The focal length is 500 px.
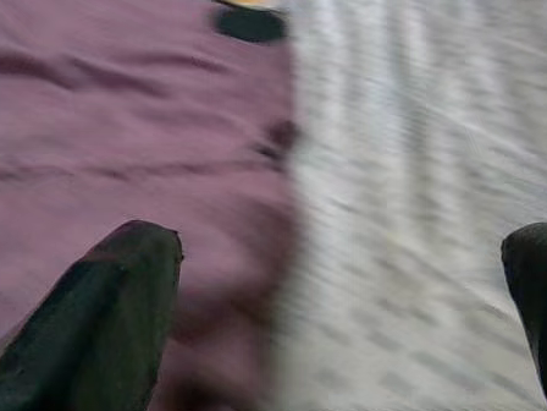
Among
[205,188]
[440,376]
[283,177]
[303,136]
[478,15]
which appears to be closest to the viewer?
[440,376]

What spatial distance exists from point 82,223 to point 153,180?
37mm

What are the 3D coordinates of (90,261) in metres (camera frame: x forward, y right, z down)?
(0.078, -0.028, 0.009)

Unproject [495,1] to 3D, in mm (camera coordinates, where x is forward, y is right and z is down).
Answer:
(386, 178, -163)

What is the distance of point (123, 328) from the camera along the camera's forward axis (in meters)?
0.07

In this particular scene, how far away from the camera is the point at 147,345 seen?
3.34 inches

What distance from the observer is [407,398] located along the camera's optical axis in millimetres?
197

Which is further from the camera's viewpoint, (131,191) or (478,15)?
(478,15)

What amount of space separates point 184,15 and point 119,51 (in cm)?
6.1

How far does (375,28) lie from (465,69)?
0.08 metres

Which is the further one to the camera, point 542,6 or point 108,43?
point 542,6

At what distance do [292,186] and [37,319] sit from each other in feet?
0.67

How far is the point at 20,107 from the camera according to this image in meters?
0.29

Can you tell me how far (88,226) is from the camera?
0.22 metres

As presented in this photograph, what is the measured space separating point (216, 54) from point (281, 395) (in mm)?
209

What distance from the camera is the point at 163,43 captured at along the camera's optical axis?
12.74 inches

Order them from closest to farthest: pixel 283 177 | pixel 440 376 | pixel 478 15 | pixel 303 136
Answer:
1. pixel 440 376
2. pixel 283 177
3. pixel 303 136
4. pixel 478 15

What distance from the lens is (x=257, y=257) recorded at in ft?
0.78

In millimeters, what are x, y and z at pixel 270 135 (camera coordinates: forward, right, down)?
(272, -1, -38)

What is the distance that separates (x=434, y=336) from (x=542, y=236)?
0.14 m

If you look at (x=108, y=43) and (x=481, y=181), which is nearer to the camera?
(x=481, y=181)

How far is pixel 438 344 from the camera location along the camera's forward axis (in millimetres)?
210

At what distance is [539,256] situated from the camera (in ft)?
0.28
